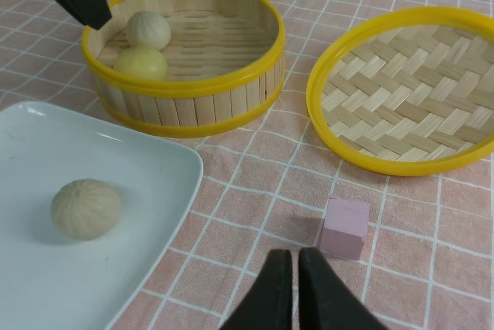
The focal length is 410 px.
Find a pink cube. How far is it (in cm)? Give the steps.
Position in the image: (344, 233)
Endpoints: (339, 256), (350, 200)
Span in pixels = √((350 - 339)² + (256 - 200)²) = 57 px
True span ≈ 4.7 cm
Distance = focal length · true span / span in pixels = 410 · 4.7 / 57 = 33.8 cm
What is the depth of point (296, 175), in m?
0.406
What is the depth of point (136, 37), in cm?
47.6
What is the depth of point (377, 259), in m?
0.346
